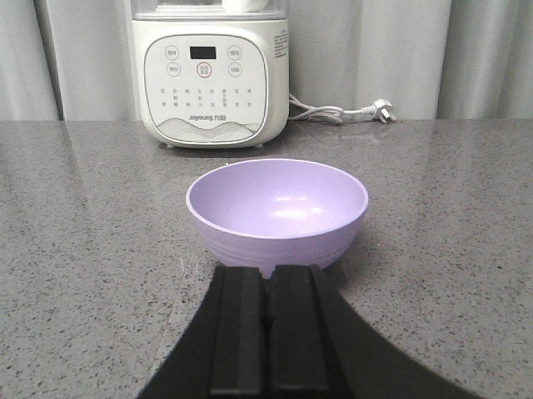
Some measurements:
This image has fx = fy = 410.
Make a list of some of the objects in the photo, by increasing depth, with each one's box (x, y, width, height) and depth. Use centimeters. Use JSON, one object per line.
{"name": "purple plastic bowl", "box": [187, 159, 182, 119], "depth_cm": 34.4}
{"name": "white blender", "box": [132, 0, 157, 148], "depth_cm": 48.2}
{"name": "white power cord", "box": [288, 94, 108, 31], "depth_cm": 65.8}

